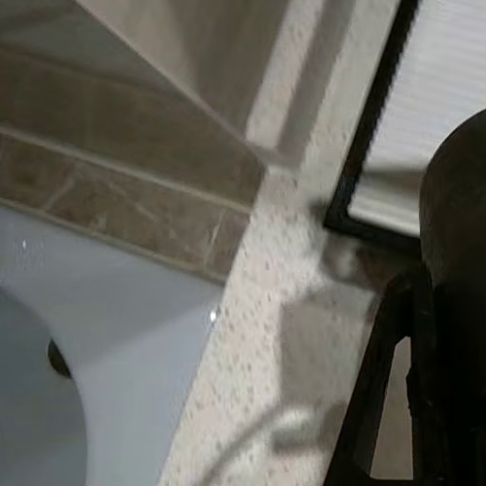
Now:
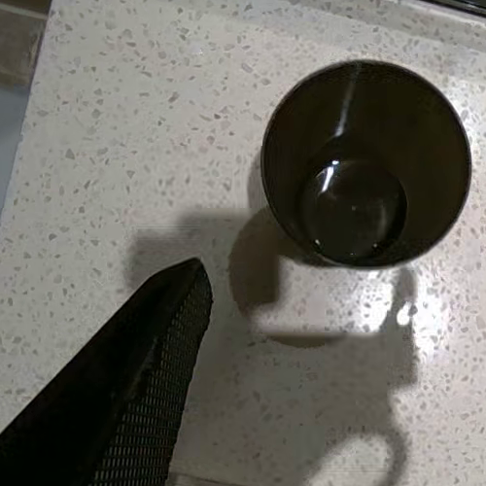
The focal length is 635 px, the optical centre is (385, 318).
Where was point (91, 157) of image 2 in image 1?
[239, 451]
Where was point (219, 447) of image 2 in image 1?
out of view
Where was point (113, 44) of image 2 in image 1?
[271, 344]
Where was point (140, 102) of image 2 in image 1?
[289, 403]
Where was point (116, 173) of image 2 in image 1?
[259, 469]
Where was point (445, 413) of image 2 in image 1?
out of view
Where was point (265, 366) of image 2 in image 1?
out of view
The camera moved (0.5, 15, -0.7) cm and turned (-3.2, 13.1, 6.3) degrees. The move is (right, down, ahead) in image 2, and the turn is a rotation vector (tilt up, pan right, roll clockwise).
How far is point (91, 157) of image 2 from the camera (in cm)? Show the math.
Same point in image 1: (239, 451)
Lens distortion: small
Corrected for the turn = (239, 451) rotated by (3.2, -13.1, -6.3) degrees = (93, 448)
Disparity in y = 448 - 157 = 291 px
Pixels from centre = 448 - 318 = 130 px
Depth = (focal length * move down - pixels from centre * move ahead) / disparity = (635 * 15 - 130 * (-0.7)) / 291 = (9525 - (-91)) / 291 = 9616 / 291 = 33.0 cm
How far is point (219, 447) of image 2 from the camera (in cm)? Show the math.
Same point in image 1: out of view, so can't triangulate
Depth by eye: about 33.9 cm
